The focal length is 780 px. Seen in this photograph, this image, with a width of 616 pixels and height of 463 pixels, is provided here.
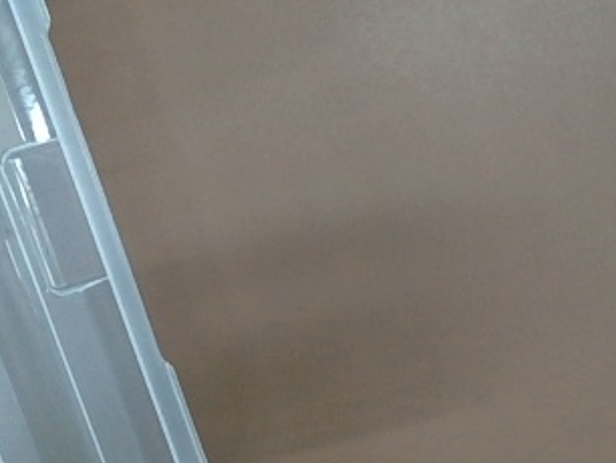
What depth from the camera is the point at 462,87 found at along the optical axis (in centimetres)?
58.4

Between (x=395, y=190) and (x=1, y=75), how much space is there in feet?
0.950

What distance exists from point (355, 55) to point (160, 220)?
0.656ft

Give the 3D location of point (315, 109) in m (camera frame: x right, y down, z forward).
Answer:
(0.006, -0.093, 0.599)

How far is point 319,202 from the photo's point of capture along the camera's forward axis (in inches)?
23.99

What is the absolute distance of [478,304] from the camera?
23.97 inches

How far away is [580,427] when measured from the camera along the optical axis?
2.020 feet

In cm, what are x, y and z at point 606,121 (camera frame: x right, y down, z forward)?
(22.5, -8.3, 57.7)

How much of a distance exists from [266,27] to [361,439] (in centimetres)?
33.7

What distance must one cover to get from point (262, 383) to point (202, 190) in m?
0.164

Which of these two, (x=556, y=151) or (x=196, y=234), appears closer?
(x=556, y=151)

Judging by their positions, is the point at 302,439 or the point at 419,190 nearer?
the point at 419,190

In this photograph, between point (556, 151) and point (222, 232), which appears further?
point (222, 232)

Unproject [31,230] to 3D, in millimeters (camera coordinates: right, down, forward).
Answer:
(-192, 0, 554)

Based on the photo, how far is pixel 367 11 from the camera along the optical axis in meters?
0.583

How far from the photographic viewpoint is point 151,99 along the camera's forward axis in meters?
0.611

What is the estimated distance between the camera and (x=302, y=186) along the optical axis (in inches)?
23.97

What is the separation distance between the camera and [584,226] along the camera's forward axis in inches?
23.25

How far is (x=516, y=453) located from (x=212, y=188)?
327mm

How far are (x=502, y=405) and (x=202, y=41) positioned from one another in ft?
1.218

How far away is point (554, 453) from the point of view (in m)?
0.622
